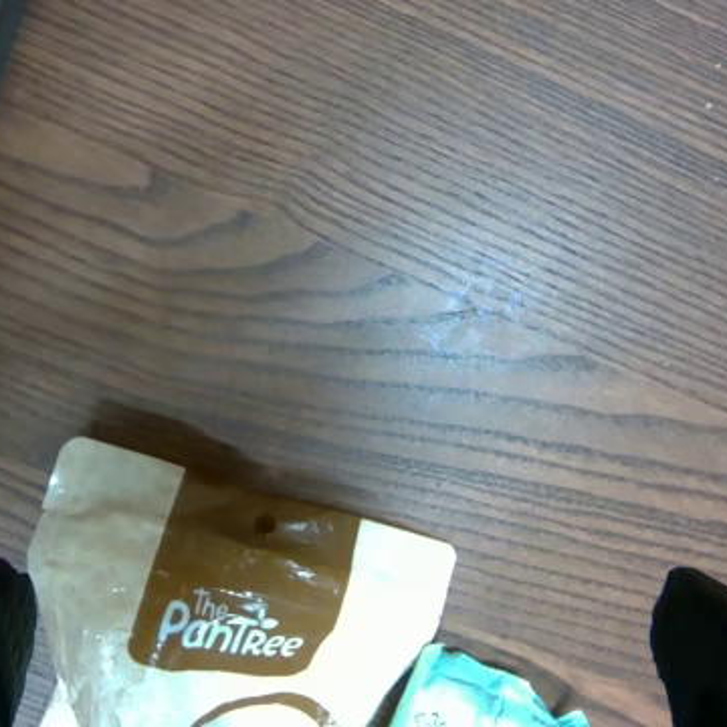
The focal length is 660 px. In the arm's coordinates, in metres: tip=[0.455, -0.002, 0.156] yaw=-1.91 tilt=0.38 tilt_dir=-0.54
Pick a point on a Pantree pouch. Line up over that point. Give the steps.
Pantree pouch: at (241, 604)
Going straight down, the gripper lands at: (301, 418)
Gap right in the picture ≈ -0.021 m
Gap up in the picture ≈ -0.060 m
Picture right, in the arm's axes = (cos(yaw), sin(yaw)) = (cos(-1.91), sin(-1.91)) = (-0.333, -0.943)
Picture up, in the arm's axes = (-sin(yaw), cos(yaw)) = (0.943, -0.333)
Move = gap right × picture right + gap up × picture up = -0.021 × (-0.333, -0.943) + (-0.060) × (0.943, -0.333) = (-0.050, 0.040) m
Target = tip + move = (0.455, -0.002) + (-0.050, 0.040) = (0.405, 0.038) m
Length of the move = √((-0.050)² + 0.040²) = 0.064 m
Already lined up (within 0.02 m)? 0.064 ≥ 0.02, so no
